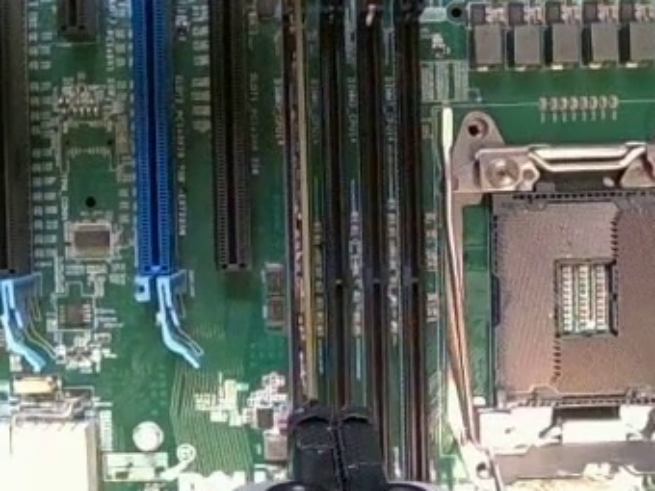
What is the depth value of the surface at (x=497, y=193)? -> 0.209 metres
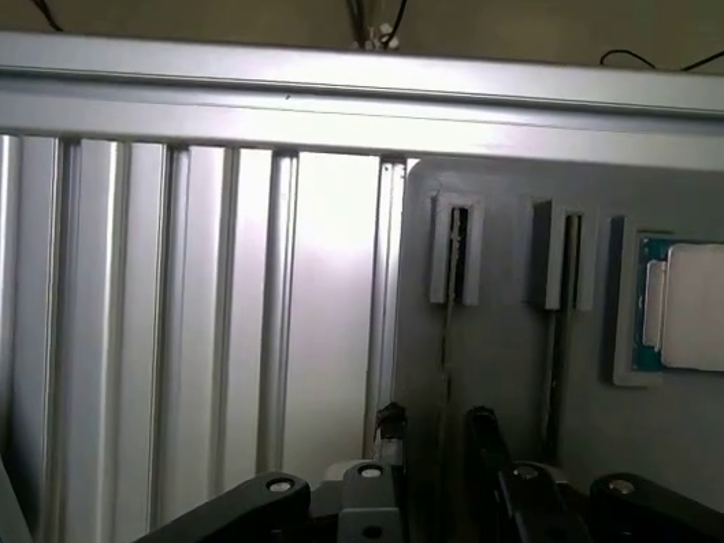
What is the depth value of the surface at (x=323, y=149)? -> 0.197 metres
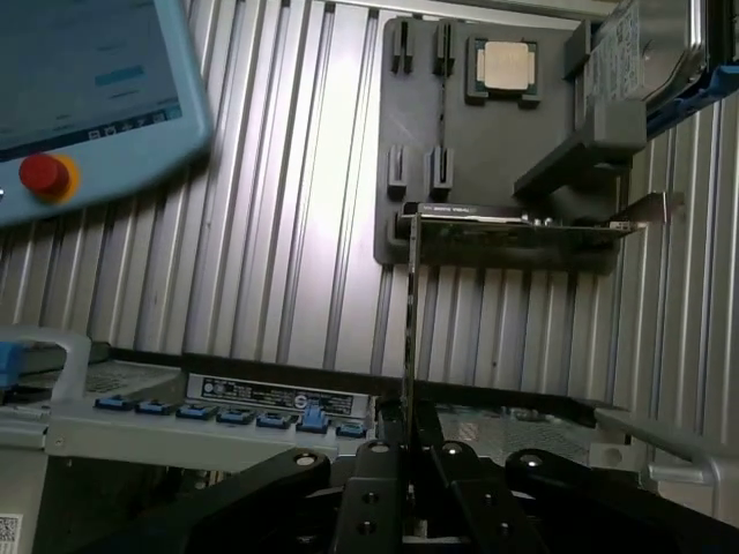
What is the depth value of the surface at (x=389, y=450)? -> 0.112 metres
